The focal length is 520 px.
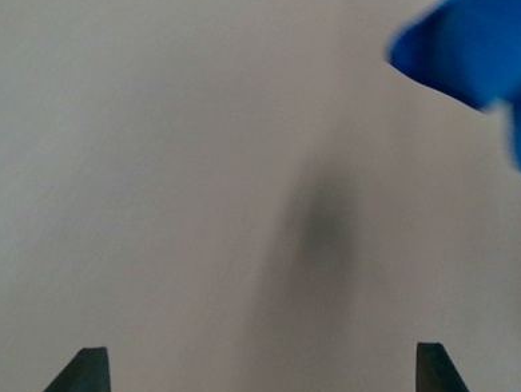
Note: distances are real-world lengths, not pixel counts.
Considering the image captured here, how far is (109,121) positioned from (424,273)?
31.6 cm

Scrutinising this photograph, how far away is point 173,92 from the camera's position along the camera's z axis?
423 millimetres

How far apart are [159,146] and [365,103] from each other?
233 mm

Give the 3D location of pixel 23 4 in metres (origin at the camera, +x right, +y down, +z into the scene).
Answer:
(-0.175, -0.142, 0.385)

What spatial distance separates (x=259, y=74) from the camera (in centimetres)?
47.3

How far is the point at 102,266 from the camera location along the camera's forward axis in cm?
35.5

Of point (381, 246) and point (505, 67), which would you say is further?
point (381, 246)

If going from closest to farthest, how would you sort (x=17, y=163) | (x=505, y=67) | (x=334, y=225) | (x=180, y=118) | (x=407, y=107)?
(x=505, y=67), (x=17, y=163), (x=180, y=118), (x=334, y=225), (x=407, y=107)

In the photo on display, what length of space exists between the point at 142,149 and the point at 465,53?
24.0 centimetres

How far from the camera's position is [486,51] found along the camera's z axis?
262 mm

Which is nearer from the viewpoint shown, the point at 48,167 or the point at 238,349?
the point at 48,167

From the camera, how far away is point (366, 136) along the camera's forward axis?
51.6cm

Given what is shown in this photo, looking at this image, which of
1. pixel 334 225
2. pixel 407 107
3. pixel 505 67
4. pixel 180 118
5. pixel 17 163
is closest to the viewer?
pixel 505 67

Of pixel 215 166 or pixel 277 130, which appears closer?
pixel 215 166

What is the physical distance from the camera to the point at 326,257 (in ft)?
1.461

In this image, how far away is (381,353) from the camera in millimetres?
441

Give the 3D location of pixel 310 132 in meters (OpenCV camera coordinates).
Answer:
(0.047, -0.060, 0.481)

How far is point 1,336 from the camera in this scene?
31.7 cm

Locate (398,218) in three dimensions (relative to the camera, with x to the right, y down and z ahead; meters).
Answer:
(0.135, 0.022, 0.500)

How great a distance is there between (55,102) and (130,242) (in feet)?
0.372

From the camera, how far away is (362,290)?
1.483ft

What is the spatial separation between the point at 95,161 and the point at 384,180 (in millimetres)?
274

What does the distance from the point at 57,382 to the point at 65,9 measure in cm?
34.1
